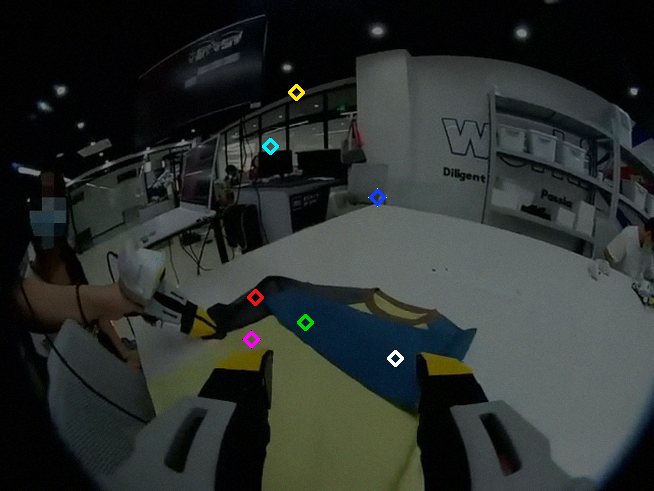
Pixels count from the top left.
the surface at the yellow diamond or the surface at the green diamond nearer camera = the surface at the green diamond
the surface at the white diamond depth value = 264 millimeters
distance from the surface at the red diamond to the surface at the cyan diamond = 4847 millimeters
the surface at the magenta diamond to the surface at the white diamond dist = 216 millimeters
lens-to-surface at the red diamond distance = 387 millimeters
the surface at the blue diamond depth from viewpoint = 2319 millimeters
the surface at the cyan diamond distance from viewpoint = 4257 millimeters
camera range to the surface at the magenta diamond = 299 millimeters
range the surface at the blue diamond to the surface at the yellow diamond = 2930 millimeters
